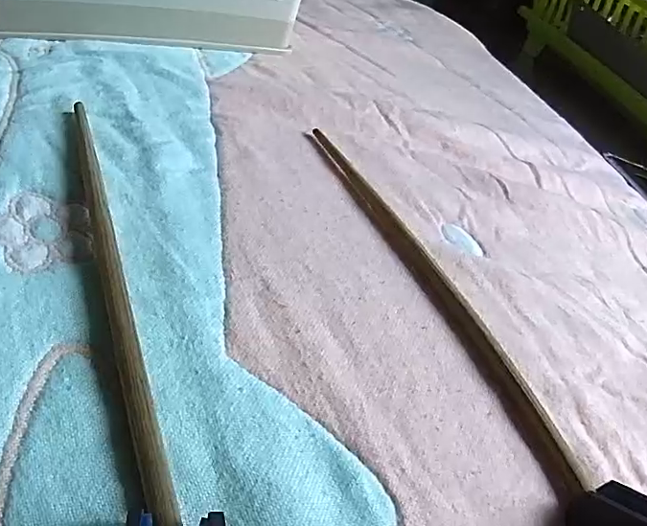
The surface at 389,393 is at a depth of one hundred seventy-four millimetres.
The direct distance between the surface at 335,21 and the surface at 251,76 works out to one hundred ninety-nine millimetres.
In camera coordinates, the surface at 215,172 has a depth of two hundred thirty-one millimetres.
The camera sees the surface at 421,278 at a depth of two hundred twenty-four millimetres.
